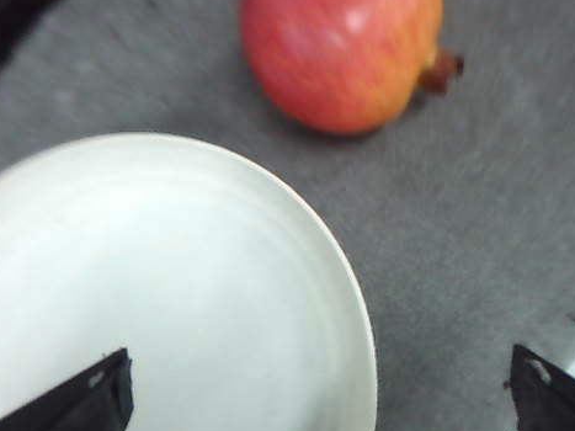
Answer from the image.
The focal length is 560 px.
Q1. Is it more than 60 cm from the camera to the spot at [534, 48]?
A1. no

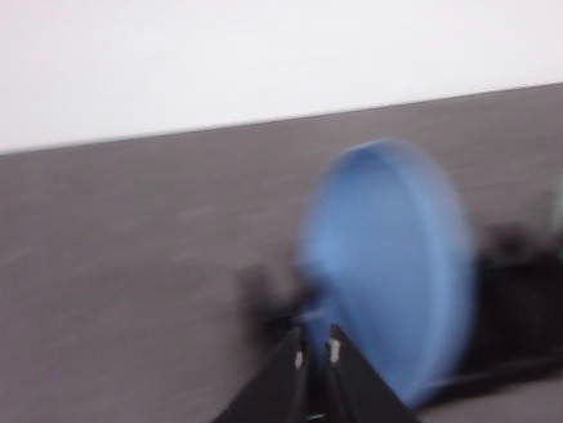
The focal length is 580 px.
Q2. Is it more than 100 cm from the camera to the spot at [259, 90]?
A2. no

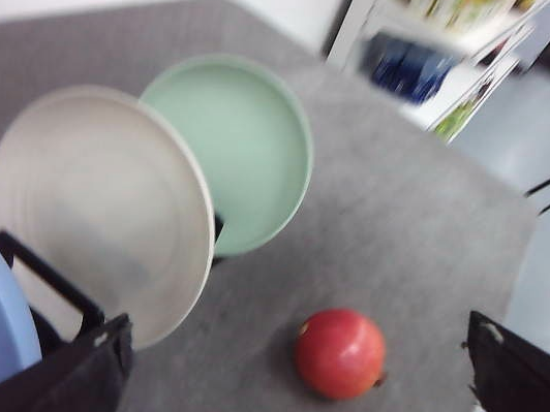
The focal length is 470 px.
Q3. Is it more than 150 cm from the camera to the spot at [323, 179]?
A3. no

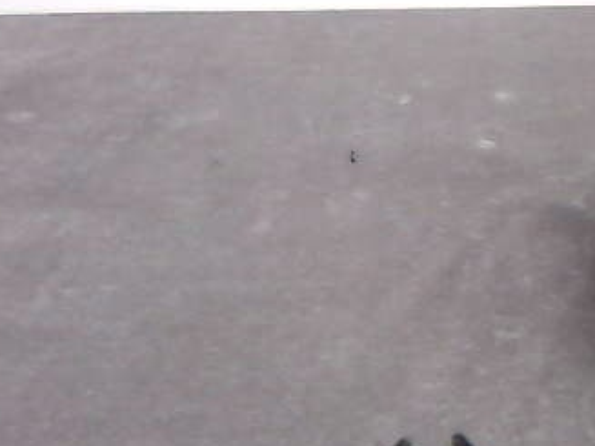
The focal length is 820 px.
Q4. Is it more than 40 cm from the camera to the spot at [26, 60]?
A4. yes

